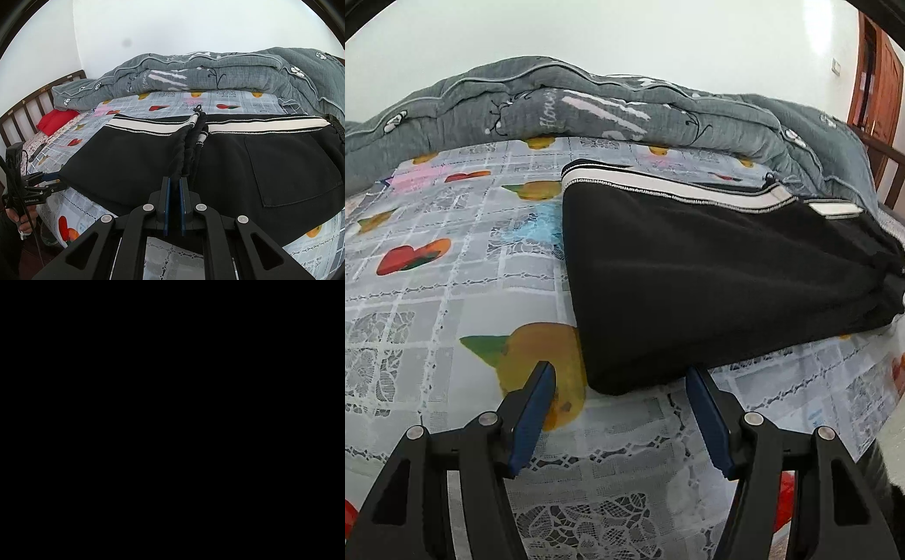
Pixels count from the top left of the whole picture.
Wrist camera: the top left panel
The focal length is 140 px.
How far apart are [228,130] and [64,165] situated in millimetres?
370

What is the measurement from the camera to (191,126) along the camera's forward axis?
0.223 metres

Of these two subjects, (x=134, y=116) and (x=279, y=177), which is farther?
(x=134, y=116)

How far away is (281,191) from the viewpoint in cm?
12.1

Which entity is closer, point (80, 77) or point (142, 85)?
point (142, 85)

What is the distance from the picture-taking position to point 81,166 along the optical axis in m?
0.213

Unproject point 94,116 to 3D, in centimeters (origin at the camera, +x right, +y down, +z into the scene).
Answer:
(-38.3, -11.7, 57.8)

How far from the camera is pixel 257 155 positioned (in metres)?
0.183

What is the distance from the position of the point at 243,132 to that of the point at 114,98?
0.710 metres

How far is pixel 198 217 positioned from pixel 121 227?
4.6 centimetres

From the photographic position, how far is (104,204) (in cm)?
15.3

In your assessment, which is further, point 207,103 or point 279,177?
point 207,103

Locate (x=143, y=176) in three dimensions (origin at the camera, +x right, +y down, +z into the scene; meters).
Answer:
(-0.038, 0.049, 0.172)

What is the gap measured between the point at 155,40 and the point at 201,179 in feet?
2.909

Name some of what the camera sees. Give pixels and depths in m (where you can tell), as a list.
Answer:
- rolled grey quilt (205,72): 0.455 m
- pants (128,160): 0.207 m
- wooden headboard (29,104)
- red pillow (53,120)

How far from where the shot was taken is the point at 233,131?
25.4 cm

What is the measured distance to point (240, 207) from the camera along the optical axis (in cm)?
12.0

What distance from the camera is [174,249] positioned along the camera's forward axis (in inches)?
4.49
